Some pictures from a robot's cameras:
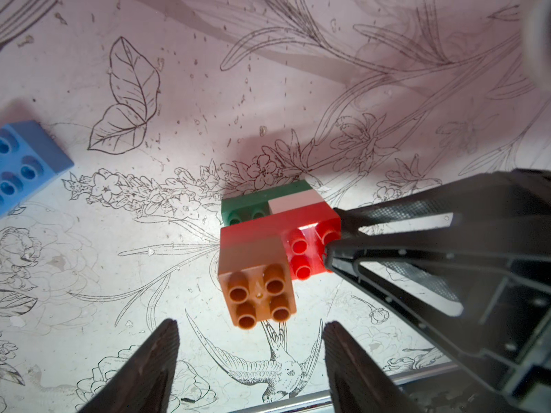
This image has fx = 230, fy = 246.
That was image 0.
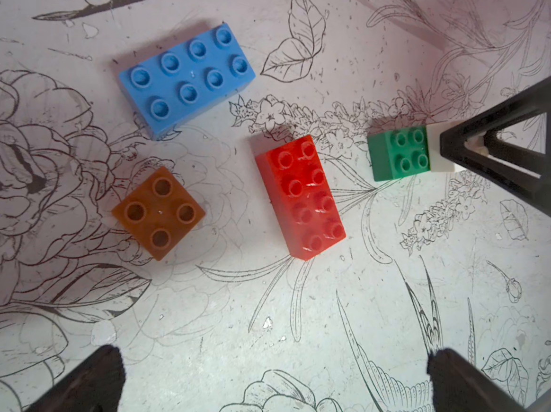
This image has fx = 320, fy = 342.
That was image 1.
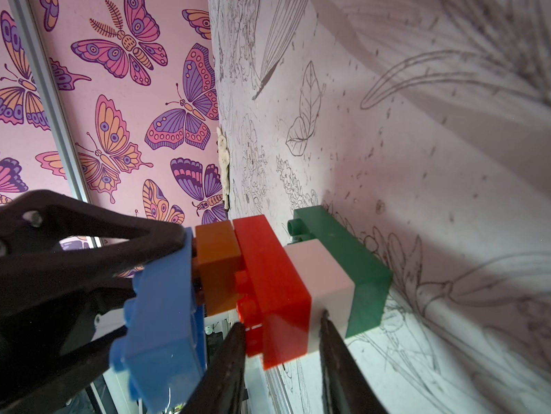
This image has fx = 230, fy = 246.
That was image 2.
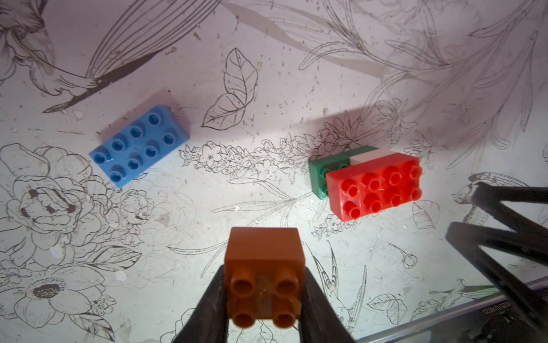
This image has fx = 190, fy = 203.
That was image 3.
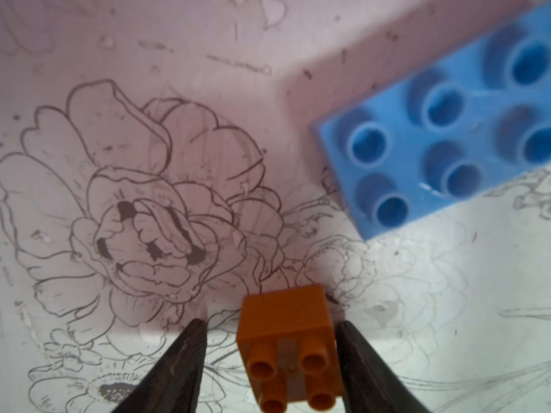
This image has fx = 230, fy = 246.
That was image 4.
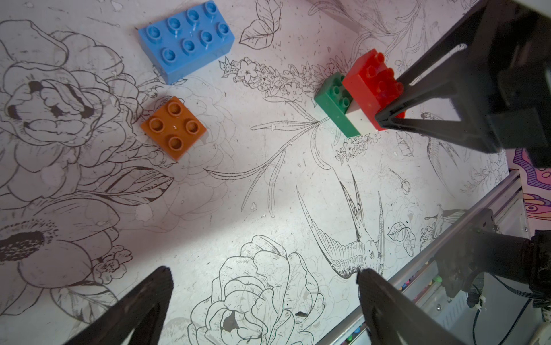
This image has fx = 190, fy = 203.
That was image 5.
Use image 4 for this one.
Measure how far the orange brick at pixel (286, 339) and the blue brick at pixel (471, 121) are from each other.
7.5 centimetres
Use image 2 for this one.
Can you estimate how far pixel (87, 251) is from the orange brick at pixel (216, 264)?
5.1 centimetres
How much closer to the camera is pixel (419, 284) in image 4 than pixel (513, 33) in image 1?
20.9 centimetres
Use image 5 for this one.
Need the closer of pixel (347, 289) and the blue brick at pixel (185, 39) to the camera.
the blue brick at pixel (185, 39)
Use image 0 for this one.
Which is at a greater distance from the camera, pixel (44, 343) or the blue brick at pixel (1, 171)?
pixel (44, 343)
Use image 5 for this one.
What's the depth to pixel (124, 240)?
14.0 centimetres
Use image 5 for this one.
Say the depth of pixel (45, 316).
12.2 centimetres
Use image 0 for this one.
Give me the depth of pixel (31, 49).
11.3 centimetres
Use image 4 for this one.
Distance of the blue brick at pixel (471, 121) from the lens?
5.2 centimetres
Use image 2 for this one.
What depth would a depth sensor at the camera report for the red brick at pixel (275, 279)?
9.5 centimetres
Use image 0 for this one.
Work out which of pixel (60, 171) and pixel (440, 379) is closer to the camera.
pixel (60, 171)
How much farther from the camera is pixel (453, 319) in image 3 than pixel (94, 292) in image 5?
13.7 centimetres
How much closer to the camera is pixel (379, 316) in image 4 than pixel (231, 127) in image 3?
7.7 centimetres
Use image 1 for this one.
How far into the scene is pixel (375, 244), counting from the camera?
23.0 centimetres
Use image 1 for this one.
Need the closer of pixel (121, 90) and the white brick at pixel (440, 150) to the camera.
pixel (121, 90)
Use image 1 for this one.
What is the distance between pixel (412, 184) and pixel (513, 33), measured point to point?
19.9 centimetres
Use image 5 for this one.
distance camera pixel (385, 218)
26.0 centimetres
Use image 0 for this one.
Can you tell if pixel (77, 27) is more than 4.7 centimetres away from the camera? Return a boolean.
true
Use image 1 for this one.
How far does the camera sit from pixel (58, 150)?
15.7 centimetres
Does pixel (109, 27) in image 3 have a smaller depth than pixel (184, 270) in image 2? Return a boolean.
false
